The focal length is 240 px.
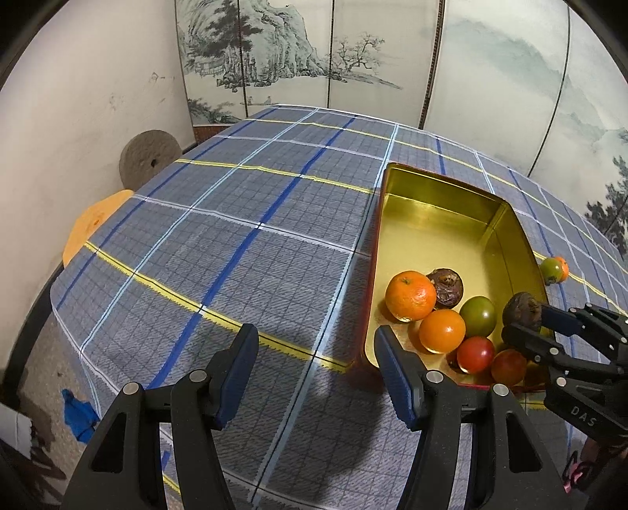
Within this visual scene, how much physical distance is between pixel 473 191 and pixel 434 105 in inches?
26.23

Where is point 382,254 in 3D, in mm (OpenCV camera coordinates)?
(66, -11, 227)

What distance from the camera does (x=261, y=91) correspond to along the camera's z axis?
102.7 centimetres

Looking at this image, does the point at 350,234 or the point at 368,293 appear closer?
the point at 368,293

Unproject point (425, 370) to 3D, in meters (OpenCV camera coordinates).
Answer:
(0.042, 0.040, 0.079)

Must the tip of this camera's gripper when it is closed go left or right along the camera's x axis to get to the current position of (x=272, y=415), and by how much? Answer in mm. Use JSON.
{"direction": "left", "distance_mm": 29}

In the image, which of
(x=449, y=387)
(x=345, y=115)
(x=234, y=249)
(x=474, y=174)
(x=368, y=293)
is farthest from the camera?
(x=345, y=115)

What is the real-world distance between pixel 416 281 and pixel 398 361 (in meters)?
0.098

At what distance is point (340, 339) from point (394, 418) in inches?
2.88

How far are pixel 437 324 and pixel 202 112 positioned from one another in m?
1.711

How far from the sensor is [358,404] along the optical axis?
0.146 metres

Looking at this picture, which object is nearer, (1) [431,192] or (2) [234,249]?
(2) [234,249]

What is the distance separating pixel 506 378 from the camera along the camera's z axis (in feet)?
0.426

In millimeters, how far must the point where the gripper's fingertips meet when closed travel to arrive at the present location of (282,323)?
60

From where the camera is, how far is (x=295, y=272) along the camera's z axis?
21.4 cm

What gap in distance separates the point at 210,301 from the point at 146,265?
9.9 cm

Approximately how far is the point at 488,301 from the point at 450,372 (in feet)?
0.217

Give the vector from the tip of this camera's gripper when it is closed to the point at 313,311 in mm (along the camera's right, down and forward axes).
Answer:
(-1, 2, 61)

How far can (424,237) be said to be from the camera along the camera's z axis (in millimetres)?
245

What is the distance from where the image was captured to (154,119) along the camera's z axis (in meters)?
1.063

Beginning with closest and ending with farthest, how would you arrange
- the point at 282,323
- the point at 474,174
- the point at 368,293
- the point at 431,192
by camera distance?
the point at 368,293
the point at 282,323
the point at 431,192
the point at 474,174

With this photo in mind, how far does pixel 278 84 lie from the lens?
3.171ft

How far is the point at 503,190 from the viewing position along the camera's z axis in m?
0.343

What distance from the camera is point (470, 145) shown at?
2.253ft

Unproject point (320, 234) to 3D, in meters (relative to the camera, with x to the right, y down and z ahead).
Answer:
(0.006, -0.031, 0.244)

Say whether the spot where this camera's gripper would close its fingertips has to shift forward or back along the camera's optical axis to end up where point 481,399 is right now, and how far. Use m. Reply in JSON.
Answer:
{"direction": "back", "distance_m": 0.069}

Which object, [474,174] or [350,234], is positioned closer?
[350,234]
